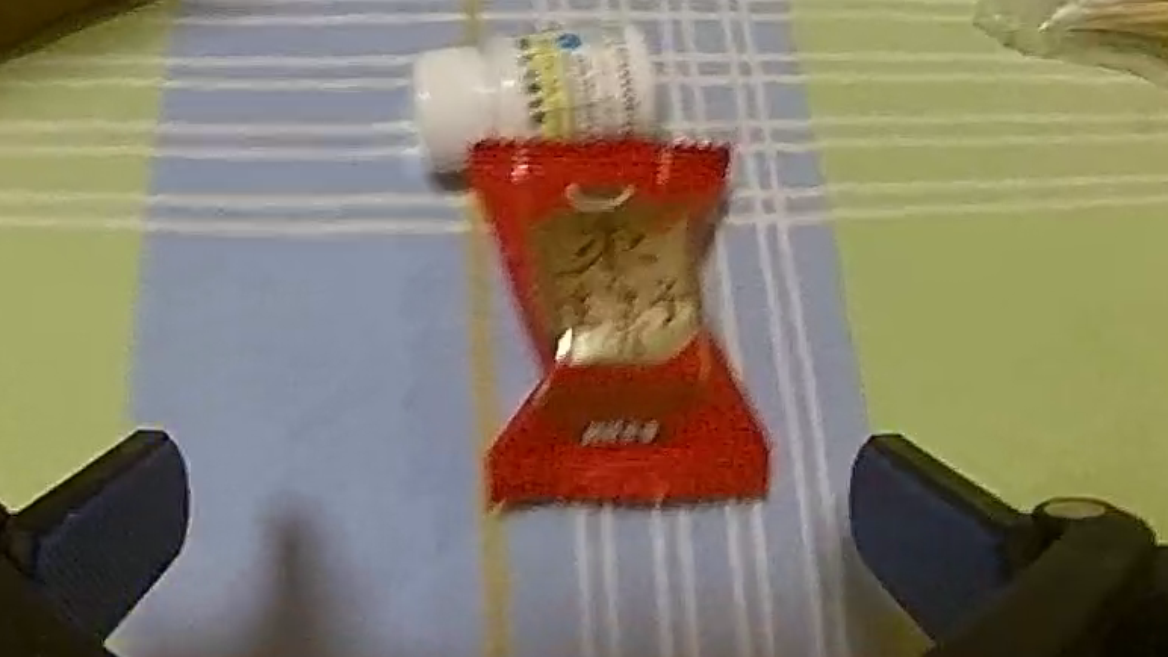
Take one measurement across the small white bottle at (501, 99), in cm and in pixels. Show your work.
Actual size ≈ 4.8 cm
Endpoints: (414, 118), (654, 66)
Apparent size = √((654 - 414)² + (118 - 66)²) = 246 px
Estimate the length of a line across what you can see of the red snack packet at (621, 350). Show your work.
Actual size ≈ 6.9 cm
Endpoints: (609, 141), (630, 501)
Apparent size = √((630 - 609)² + (501 - 141)²) = 361 px
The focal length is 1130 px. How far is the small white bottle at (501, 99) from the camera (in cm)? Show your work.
Distance from the camera = focal length × actual size / apparent size = 1130 × 4.8 / 246 = 22.0 cm
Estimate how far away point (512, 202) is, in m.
0.214
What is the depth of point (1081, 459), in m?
0.212
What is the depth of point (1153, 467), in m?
0.211
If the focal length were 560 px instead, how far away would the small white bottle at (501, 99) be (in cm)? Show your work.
Distance from the camera = focal length × actual size / apparent size = 560 × 4.8 / 246 = 10.9 cm
